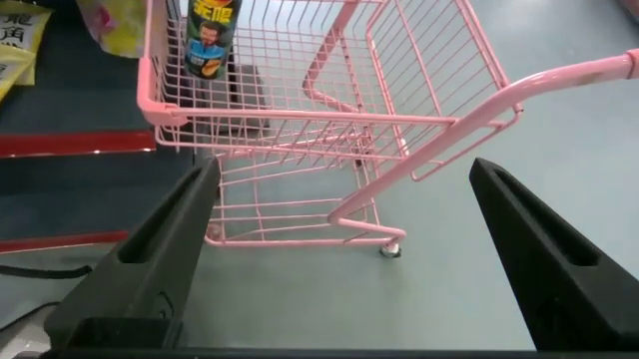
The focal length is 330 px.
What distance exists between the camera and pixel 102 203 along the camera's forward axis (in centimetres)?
90.9

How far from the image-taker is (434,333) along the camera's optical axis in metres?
1.051

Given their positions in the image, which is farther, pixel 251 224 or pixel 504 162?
pixel 504 162

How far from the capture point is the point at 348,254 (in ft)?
3.597

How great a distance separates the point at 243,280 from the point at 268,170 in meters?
0.378

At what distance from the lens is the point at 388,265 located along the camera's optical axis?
111.2 cm

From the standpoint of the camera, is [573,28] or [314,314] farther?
[573,28]

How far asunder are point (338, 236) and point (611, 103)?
1771mm

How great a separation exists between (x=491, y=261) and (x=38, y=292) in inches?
56.34

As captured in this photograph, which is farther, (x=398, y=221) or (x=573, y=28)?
(x=573, y=28)

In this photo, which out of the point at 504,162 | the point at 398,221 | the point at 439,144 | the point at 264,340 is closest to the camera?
the point at 439,144

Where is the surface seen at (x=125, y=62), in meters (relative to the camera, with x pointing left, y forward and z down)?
(0.379, 0.644, -0.230)

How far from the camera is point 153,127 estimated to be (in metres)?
0.597

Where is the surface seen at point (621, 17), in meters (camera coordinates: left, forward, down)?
(-2.056, 2.241, -1.100)

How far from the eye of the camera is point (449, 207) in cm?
125.1

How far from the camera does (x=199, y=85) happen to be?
552 millimetres

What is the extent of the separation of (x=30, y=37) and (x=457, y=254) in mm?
1297

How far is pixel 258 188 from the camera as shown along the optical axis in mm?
1118

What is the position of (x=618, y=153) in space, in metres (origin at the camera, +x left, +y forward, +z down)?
(-1.491, 1.632, -0.130)

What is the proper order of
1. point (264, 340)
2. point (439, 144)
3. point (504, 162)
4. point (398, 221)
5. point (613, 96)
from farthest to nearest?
point (613, 96), point (504, 162), point (398, 221), point (264, 340), point (439, 144)

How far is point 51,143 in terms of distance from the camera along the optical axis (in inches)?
22.27

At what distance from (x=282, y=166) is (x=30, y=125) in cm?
71.6

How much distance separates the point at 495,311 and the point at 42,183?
4.766 ft
